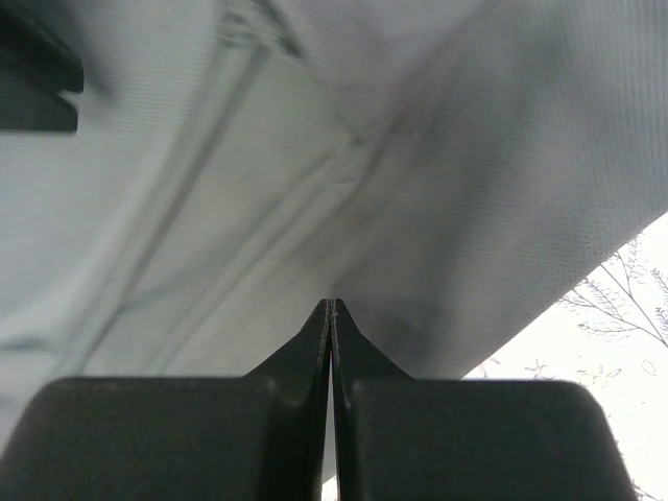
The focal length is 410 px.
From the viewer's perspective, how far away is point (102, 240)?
177 mm

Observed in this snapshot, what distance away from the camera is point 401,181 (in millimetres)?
135

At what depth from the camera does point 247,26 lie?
0.430 feet

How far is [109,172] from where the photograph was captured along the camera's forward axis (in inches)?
6.51

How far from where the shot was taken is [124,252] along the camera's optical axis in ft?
0.577

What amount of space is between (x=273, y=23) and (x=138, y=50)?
0.177ft

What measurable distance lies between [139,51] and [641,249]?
0.178 metres

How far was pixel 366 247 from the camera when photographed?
0.479ft

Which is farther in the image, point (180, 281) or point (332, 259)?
point (180, 281)

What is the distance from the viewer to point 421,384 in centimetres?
3.4

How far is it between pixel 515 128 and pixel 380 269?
6.2 centimetres

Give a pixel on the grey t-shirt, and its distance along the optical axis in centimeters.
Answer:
(418, 146), 13.1 centimeters

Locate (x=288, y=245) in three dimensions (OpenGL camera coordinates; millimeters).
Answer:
(-17, 4, -155)

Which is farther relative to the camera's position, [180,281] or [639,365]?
[180,281]

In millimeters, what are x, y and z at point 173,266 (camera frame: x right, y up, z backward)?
(-68, -5, -172)

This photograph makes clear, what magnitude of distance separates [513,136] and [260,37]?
3.33 inches

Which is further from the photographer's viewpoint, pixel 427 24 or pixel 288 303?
pixel 288 303

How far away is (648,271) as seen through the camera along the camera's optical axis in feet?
0.406
